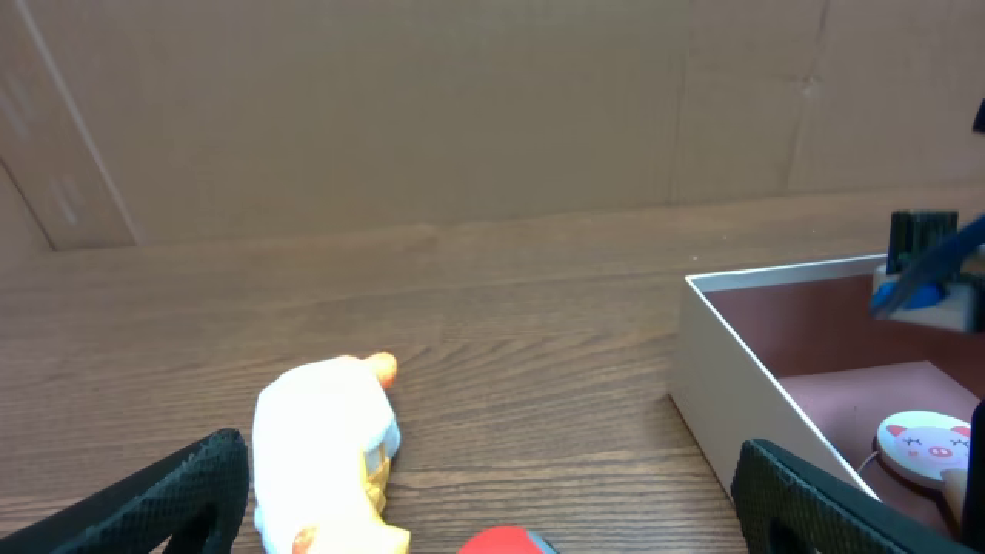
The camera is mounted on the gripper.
Moving straight along its axis, the tool tip reaches the level of the pig-face rattle after 14.1 cm.
Horizontally, the pig-face rattle is offset from the gripper to the right.
